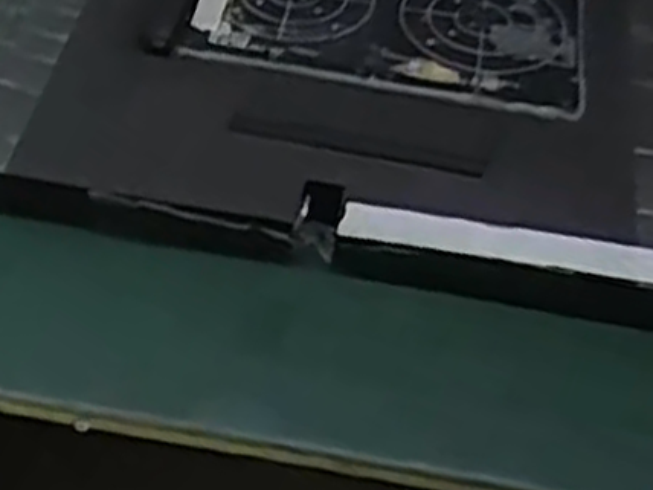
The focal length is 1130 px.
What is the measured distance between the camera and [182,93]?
558 millimetres

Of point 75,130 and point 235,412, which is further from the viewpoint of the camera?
point 75,130

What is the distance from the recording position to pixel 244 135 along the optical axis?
55.1 cm

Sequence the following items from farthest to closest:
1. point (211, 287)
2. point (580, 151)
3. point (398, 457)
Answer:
point (580, 151) → point (211, 287) → point (398, 457)

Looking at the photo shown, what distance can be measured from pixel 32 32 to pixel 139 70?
0.207ft

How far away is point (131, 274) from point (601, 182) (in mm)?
230

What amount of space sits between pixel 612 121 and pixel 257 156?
0.184m

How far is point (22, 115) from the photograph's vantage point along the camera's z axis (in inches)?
21.11

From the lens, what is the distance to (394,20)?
61.1 cm

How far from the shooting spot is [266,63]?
0.586 metres

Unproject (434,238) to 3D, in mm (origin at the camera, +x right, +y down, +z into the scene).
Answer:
(49, -3, 512)

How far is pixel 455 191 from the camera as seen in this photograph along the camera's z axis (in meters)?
0.533

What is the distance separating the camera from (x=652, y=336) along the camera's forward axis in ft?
1.704

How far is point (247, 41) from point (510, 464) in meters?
0.264

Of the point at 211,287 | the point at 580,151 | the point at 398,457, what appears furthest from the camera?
the point at 580,151

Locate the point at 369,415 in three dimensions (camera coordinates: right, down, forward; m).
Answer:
(0.018, 0.071, 0.471)

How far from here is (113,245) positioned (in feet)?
1.707

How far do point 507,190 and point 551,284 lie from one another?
52 millimetres

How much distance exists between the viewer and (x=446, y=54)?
0.602m

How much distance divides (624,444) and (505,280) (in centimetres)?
9.0

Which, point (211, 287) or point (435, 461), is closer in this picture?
point (435, 461)

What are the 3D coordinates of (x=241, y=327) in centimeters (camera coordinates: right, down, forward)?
(-3.7, 3.6, 49.5)
